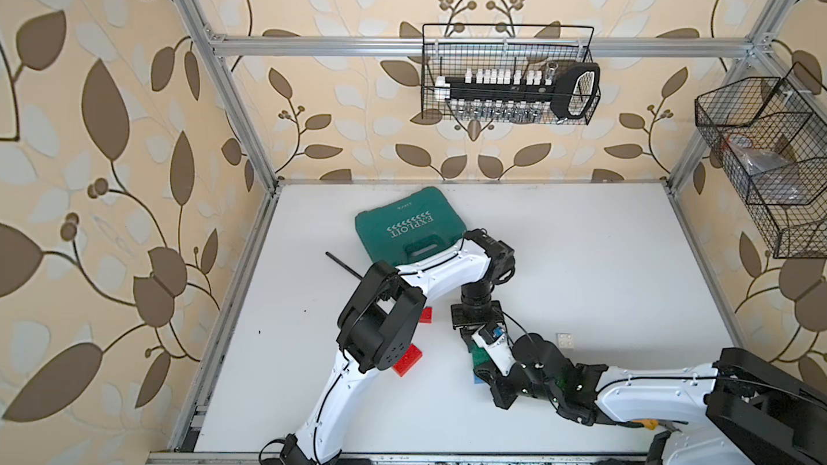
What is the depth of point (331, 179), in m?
1.261
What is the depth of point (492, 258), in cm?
71.5
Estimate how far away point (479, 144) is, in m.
1.162
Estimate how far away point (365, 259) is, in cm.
103.5
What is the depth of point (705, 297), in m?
1.005
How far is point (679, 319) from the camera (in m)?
0.954
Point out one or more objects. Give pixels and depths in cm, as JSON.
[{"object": "black allen key", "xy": [337, 261], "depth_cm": 106.0}]
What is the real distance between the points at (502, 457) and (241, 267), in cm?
78.6
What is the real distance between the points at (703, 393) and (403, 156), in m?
0.912
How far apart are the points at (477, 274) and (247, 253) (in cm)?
72.6
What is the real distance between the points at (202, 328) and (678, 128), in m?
1.275
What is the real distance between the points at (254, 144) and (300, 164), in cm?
13.2
